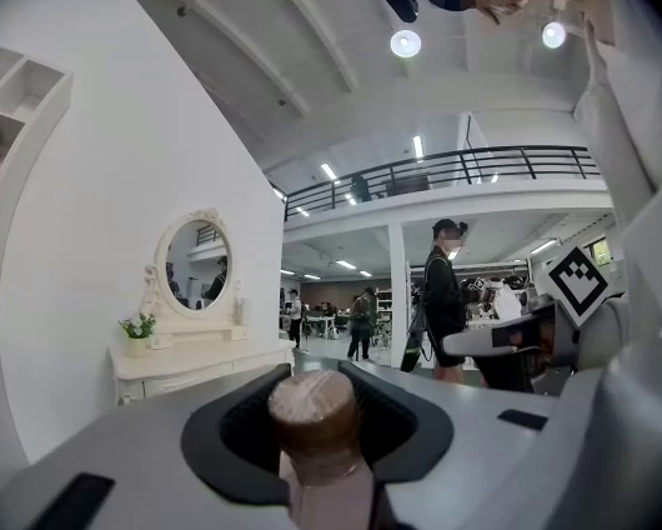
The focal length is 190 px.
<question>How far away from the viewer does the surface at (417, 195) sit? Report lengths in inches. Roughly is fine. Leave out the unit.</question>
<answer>117</answer>
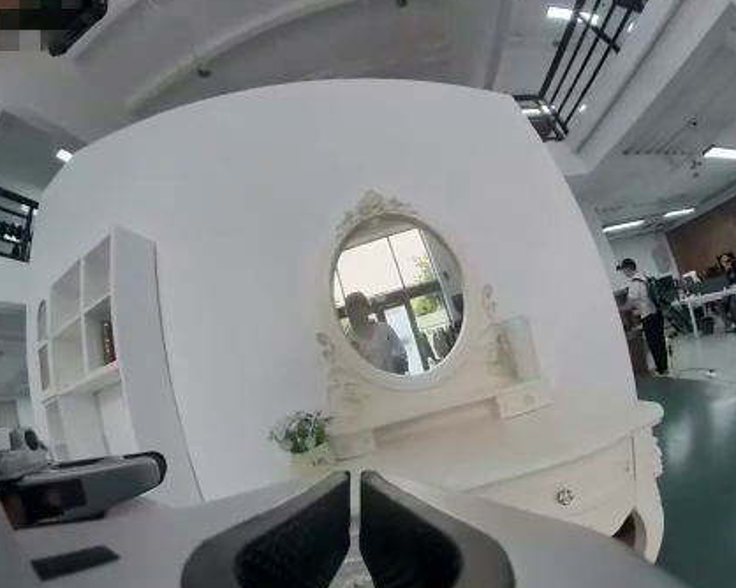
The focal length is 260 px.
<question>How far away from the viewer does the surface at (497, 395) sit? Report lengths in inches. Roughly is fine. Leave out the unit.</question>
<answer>27</answer>
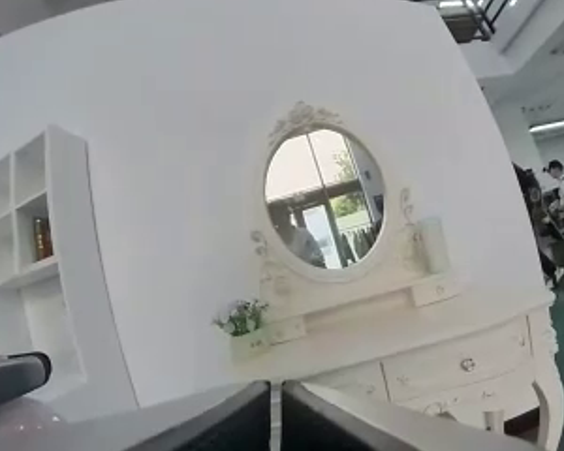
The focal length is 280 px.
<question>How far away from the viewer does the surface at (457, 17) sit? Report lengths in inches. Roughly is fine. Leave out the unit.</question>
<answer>110</answer>
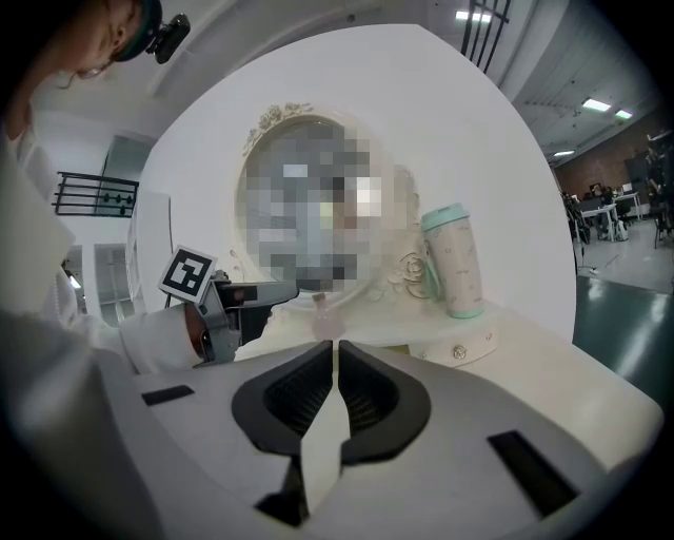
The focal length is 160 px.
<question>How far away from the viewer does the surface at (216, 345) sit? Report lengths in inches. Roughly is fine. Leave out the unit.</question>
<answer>6</answer>
